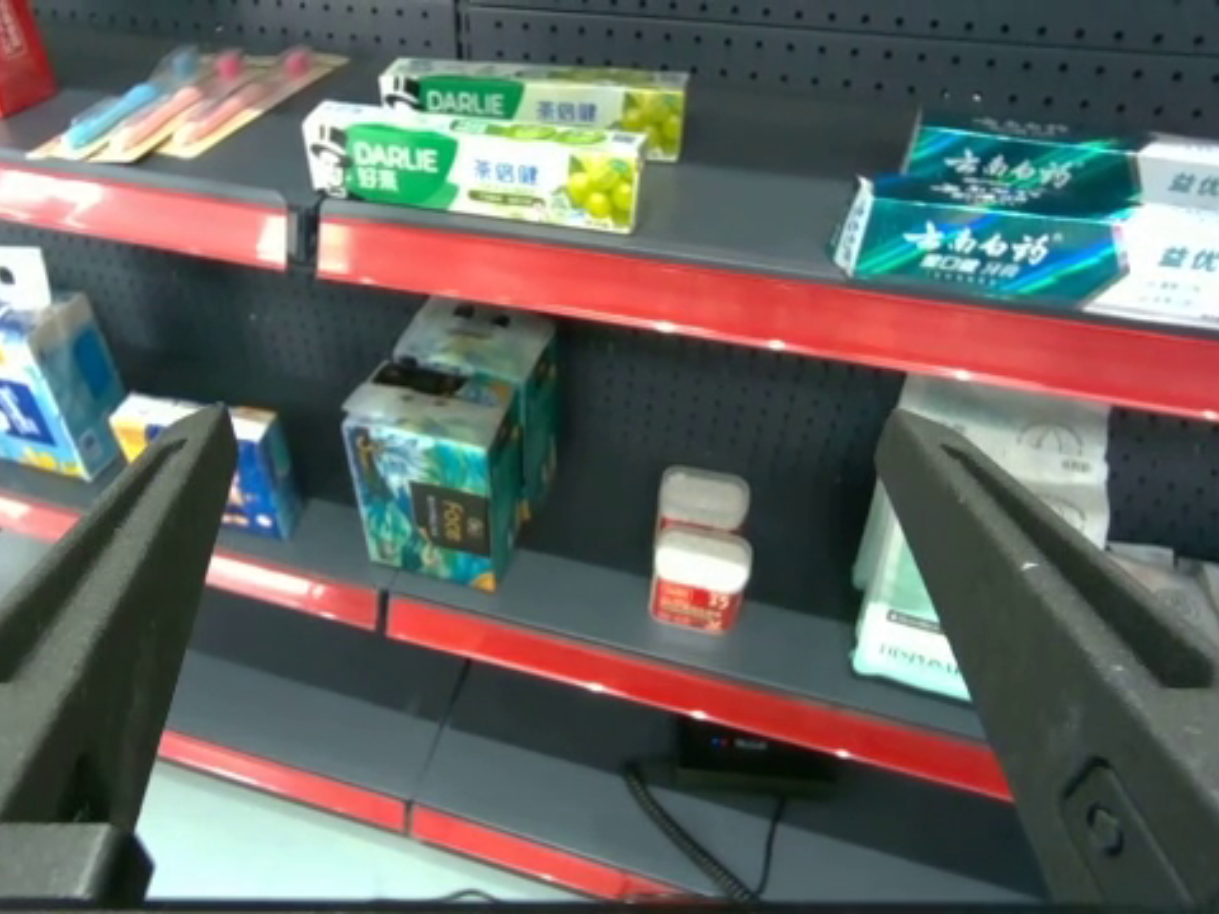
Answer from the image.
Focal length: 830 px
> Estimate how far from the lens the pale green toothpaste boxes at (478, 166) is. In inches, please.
Approx. 20 inches.
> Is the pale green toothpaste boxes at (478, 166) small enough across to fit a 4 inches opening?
Yes.
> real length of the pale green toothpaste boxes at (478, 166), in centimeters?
Approx. 22 centimeters.
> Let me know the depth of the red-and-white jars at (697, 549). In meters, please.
Approx. 0.73 meters.
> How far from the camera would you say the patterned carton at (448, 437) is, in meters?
Approx. 0.67 meters.
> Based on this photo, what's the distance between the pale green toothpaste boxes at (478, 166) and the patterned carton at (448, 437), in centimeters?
Approx. 23 centimeters.
